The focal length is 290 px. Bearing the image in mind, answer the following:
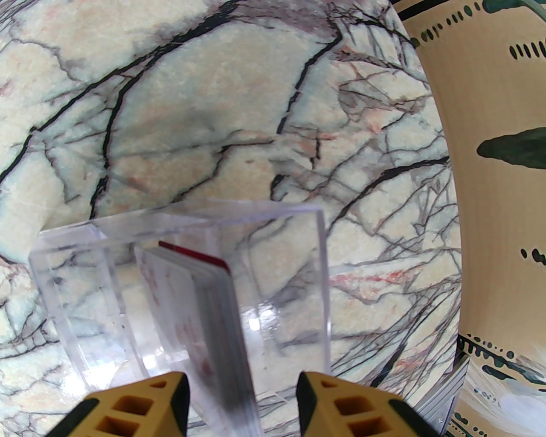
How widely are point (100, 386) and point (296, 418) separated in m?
0.144

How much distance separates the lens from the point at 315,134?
5.95 inches

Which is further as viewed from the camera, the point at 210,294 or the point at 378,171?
the point at 378,171

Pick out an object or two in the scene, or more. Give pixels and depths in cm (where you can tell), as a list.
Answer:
- clear box [314,273]
- credit cards [204,307]: 7.5 cm

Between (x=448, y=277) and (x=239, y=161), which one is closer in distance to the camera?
(x=239, y=161)

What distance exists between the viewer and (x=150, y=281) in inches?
4.59

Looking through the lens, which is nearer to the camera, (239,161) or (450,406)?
(239,161)

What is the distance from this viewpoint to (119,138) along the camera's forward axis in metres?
0.123

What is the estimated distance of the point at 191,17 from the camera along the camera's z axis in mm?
122

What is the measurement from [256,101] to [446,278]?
0.725ft

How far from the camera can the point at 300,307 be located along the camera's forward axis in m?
0.163

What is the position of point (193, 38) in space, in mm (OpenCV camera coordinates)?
(-28, -95, 125)

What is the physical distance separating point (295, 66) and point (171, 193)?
9.8 centimetres

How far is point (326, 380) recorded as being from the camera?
0.077 meters

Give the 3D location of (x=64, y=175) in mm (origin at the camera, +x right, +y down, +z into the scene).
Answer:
(-89, -22, 117)

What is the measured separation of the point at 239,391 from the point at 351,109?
15.9 cm

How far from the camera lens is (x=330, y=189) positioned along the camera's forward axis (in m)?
0.158

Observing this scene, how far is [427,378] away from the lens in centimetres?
23.1
